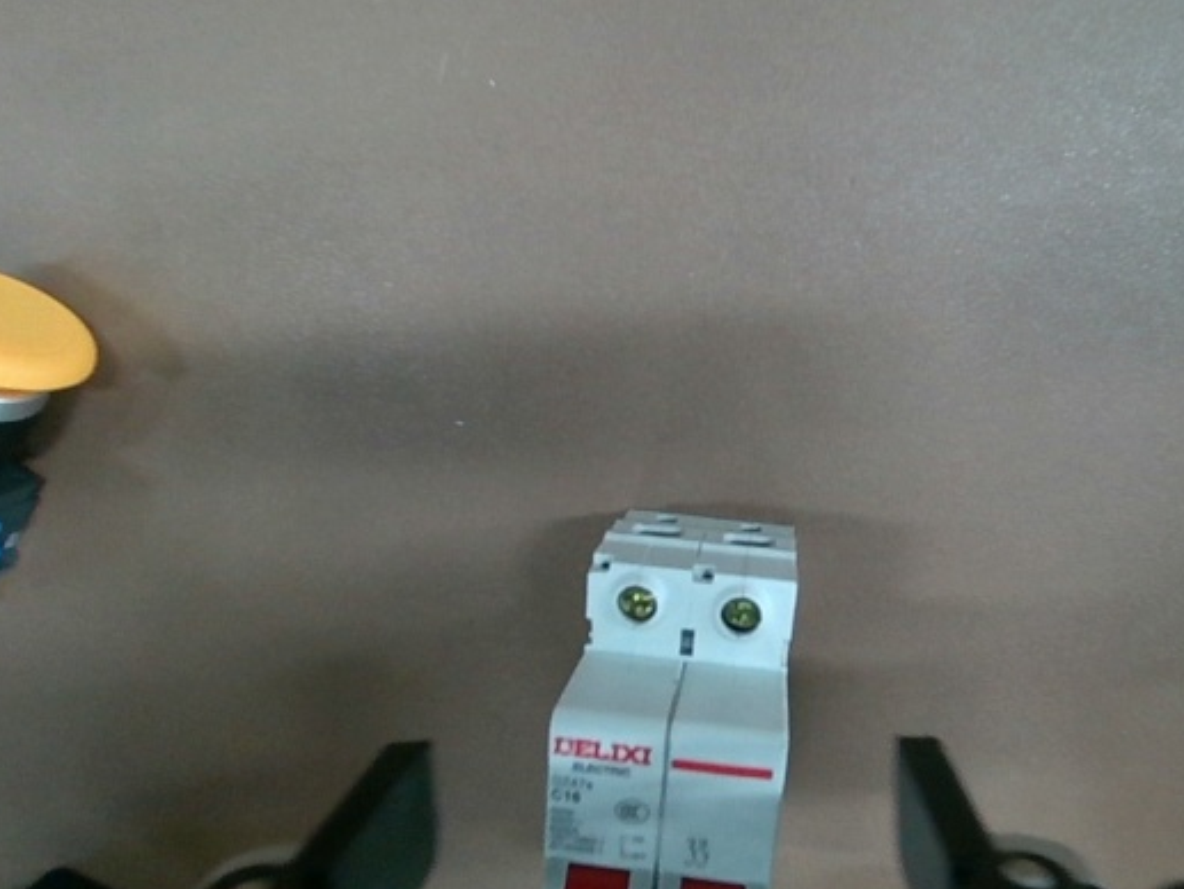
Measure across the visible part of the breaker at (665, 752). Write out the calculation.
Actual span ≈ 3.7 cm
Endpoints: (549, 746), (787, 760)
Span in the image = √((787 - 549)² + (760 - 746)²) = 238 px
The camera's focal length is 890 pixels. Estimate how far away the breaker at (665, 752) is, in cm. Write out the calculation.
Depth = focal length · actual span / span in the image = 890 · 3.7 / 238 = 13.8 cm
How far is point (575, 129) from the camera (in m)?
0.179
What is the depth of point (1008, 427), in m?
0.183
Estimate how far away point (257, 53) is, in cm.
18.1
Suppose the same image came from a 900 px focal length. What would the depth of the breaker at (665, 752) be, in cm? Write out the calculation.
Depth = focal length · actual span / span in the image = 900 · 3.7 / 238 = 14.0 cm
